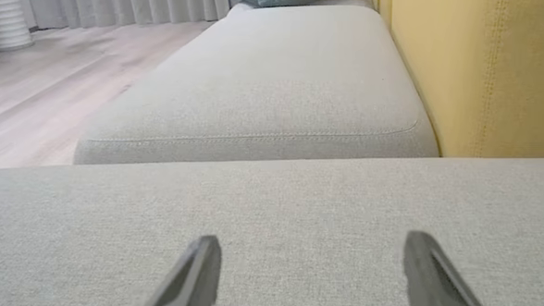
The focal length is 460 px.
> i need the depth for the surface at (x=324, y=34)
~112.9 centimetres
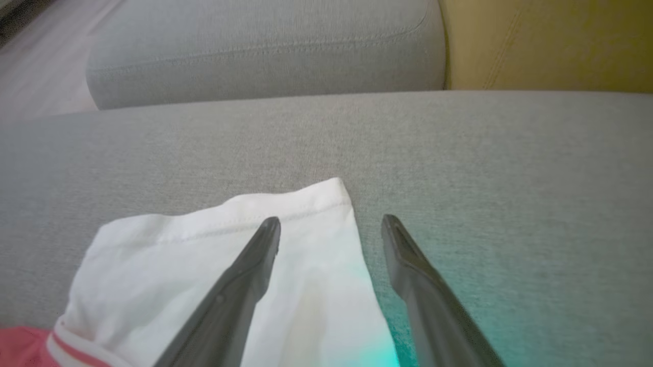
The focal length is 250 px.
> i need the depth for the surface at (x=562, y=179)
~12.1 centimetres
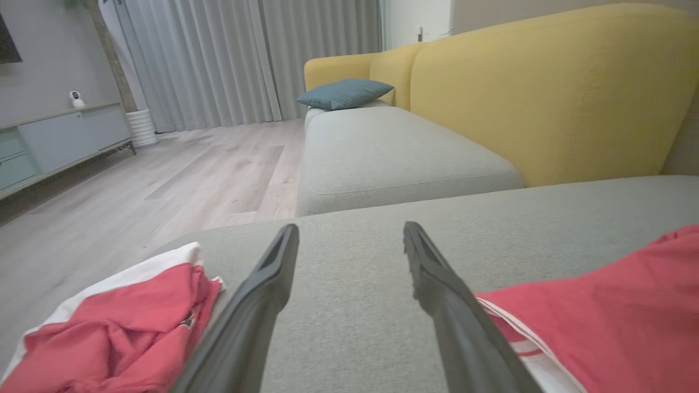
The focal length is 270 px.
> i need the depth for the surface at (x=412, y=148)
~73.3 centimetres
